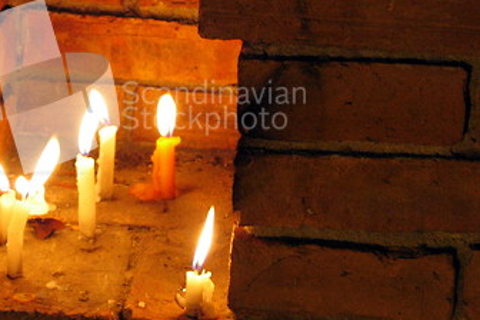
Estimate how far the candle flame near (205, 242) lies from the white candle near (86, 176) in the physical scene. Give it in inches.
6.5 in

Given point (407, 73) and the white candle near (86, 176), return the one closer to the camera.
point (407, 73)

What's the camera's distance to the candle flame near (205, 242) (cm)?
138.0 cm

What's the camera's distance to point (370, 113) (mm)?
1258 mm

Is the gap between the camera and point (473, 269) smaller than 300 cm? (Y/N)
Y

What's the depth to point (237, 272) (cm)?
130.7 cm

